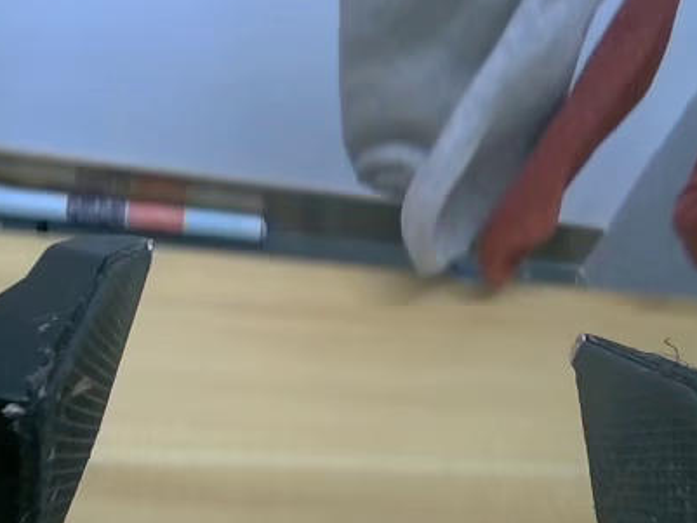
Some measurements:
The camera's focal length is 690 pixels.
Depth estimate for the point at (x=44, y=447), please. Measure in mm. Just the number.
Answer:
61
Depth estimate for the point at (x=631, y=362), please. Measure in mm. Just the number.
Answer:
91
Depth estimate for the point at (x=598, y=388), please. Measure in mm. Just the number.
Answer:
97
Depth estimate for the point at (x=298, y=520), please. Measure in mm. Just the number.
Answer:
242
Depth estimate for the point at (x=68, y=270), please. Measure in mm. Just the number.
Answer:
77
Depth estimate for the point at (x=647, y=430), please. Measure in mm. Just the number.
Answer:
85
